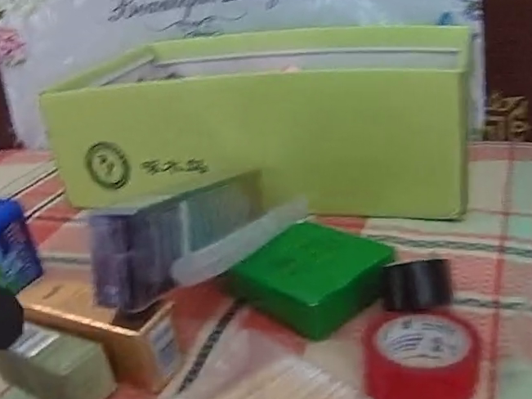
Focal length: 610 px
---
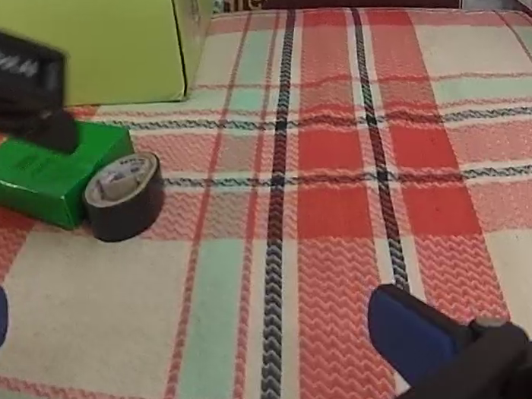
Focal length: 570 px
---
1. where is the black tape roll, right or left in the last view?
left
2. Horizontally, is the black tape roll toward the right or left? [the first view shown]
right
